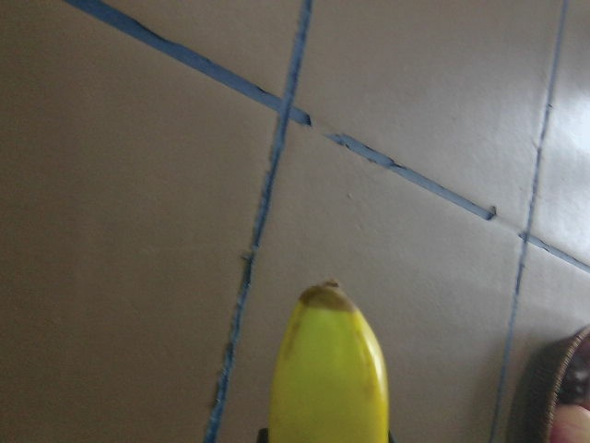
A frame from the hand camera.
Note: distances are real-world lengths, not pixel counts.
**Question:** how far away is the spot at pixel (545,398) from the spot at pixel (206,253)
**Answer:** ~49.3cm

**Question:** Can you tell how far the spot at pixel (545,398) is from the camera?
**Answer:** ~53.9cm

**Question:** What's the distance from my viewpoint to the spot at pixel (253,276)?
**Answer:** ~31.4cm

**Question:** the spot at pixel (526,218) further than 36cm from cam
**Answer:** Yes

